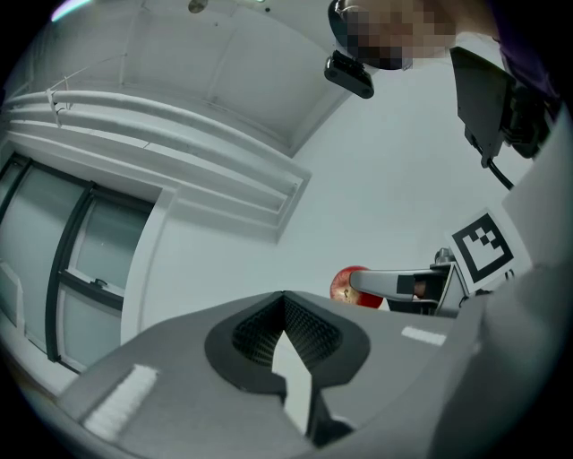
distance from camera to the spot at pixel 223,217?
104.5 centimetres
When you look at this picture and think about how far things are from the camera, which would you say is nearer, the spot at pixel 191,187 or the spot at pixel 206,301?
The spot at pixel 206,301
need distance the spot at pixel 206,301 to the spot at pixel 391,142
147.7 centimetres
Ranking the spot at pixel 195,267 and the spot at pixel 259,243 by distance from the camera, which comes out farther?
The spot at pixel 259,243
